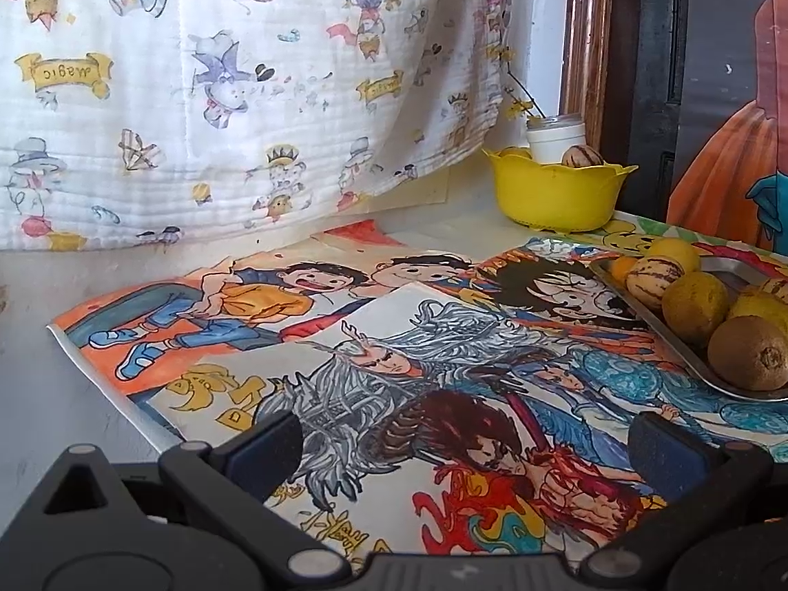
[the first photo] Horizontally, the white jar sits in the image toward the right.
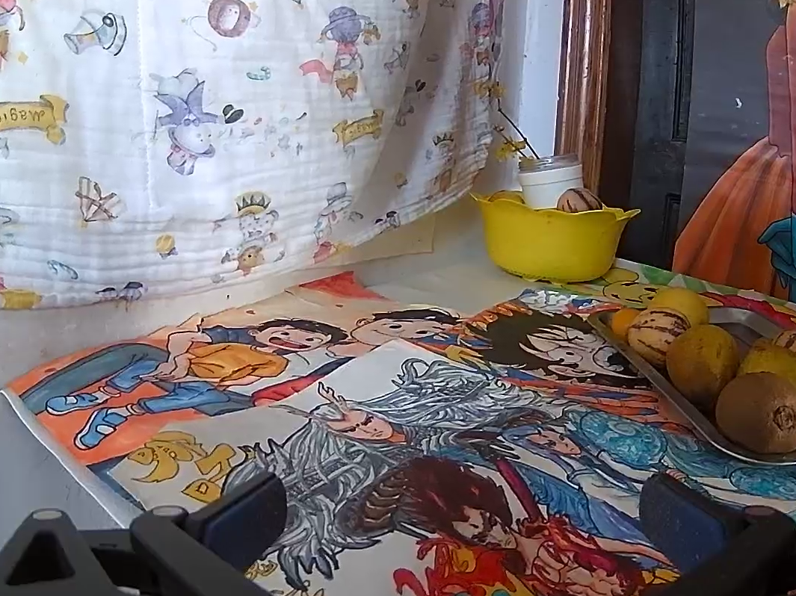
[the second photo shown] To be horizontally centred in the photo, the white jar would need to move left.
